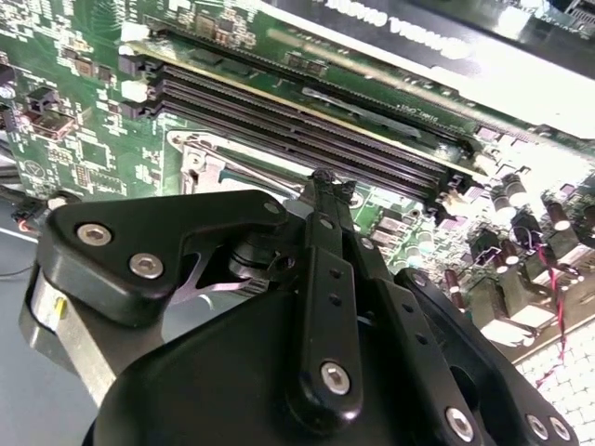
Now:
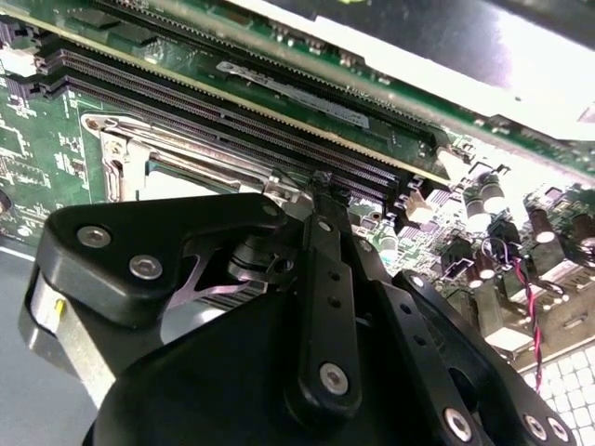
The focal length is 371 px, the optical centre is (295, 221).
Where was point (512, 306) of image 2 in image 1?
[535, 287]
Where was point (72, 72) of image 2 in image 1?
[168, 97]
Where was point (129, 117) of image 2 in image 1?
[209, 133]
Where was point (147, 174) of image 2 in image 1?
[220, 181]
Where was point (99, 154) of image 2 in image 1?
[178, 165]
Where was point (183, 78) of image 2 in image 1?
[285, 101]
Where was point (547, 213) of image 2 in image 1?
[562, 205]
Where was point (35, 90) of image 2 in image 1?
[142, 113]
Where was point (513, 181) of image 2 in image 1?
[533, 179]
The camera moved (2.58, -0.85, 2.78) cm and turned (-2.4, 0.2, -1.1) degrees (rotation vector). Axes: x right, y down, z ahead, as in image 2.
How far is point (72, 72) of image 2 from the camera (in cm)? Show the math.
In image 1: (168, 97)
Lens distortion: small
Corrected for the turn = (168, 97) rotated by (2.4, -0.2, 1.1) degrees = (167, 77)
Parallax in x = 167 - 72 = 95 px
Pixels from centre = 167 - 295 = -128 px
Depth = (focal length * move right - pixels from centre * move ahead) / parallax = (371 * 2.58 - (-128) * 2.78) / 95 = (957.18 - (-355.84)) / 95 = 1313.02 / 95 = 13.8 cm
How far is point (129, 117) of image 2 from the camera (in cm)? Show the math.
In image 1: (209, 133)
Lens distortion: small
Corrected for the turn = (209, 133) rotated by (2.4, -0.2, 1.1) degrees = (209, 115)
Parallax in x = 209 - 129 = 80 px
Pixels from centre = 209 - 295 = -86 px
Depth = (focal length * move right - pixels from centre * move ahead) / parallax = (371 * 2.58 - (-86) * 2.78) / 80 = (957.18 - (-239.08)) / 80 = 1196.26 / 80 = 15.0 cm
